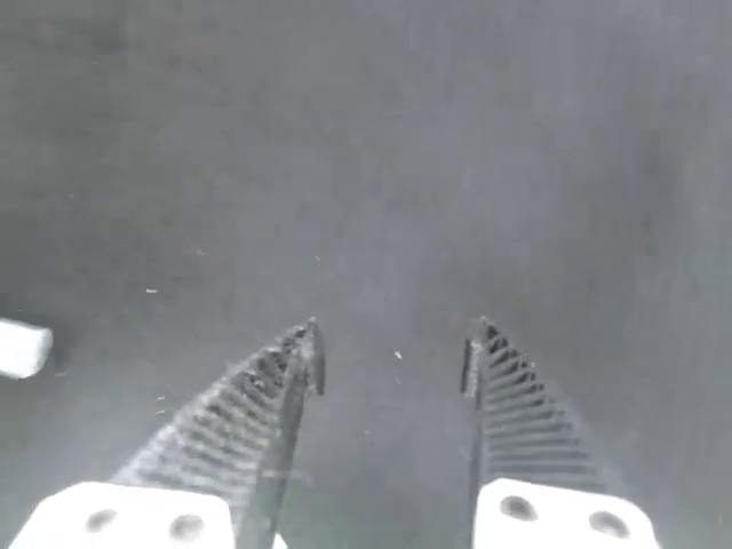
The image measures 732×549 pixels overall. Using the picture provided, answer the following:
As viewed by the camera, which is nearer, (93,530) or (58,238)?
(93,530)

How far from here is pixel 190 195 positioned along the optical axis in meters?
0.200

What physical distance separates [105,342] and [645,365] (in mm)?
229

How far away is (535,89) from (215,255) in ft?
0.487

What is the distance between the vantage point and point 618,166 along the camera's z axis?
0.736ft

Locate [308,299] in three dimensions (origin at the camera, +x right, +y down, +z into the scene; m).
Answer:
(-0.027, 0.010, 0.209)

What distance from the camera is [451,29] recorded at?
21.0cm

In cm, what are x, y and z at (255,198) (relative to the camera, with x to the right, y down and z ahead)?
(-4.7, -3.0, 20.4)

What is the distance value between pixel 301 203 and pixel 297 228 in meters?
0.010

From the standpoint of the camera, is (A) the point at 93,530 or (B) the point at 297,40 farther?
(B) the point at 297,40

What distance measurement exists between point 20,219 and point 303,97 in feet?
0.380

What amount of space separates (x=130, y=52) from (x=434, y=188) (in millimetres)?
127

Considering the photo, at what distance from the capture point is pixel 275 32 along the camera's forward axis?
0.658 feet

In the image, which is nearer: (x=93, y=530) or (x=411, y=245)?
(x=93, y=530)

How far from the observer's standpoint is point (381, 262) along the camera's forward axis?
0.213 metres

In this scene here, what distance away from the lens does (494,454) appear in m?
0.089

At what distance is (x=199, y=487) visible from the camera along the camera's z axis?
0.276ft

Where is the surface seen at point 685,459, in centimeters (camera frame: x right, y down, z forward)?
(14.5, 8.6, 24.1)

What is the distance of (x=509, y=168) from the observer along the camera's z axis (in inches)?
8.57

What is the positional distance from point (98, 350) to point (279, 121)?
4.44 inches

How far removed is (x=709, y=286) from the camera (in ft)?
0.773
